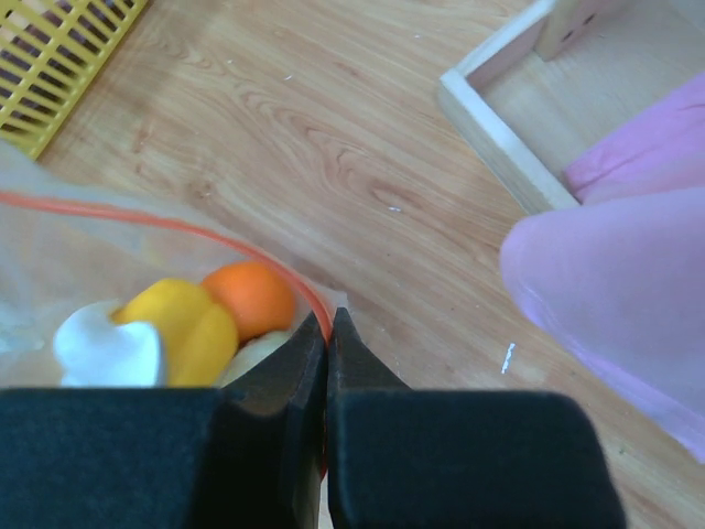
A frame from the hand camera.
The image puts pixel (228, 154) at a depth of 41 cm.
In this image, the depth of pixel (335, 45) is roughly 40 cm.
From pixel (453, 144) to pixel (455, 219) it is 7 cm.
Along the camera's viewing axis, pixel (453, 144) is 37 cm out.
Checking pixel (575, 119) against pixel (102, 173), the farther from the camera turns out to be pixel (102, 173).
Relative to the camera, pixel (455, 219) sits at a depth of 37 cm.
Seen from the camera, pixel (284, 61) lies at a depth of 41 cm.
